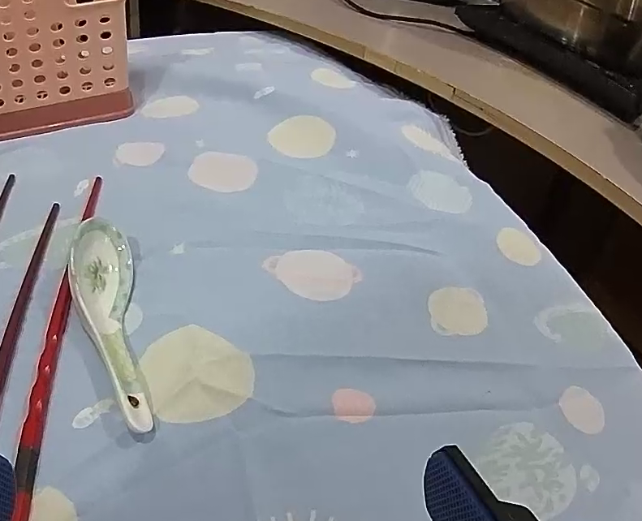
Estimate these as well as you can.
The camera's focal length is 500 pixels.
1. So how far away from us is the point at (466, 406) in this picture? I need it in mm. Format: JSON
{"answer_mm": 224}
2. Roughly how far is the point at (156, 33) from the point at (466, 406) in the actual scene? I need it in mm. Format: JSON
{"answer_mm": 910}
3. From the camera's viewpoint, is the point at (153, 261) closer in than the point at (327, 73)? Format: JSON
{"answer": true}
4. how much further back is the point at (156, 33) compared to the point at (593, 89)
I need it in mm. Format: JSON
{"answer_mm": 332}
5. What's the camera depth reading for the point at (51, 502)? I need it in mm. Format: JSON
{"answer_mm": 153}
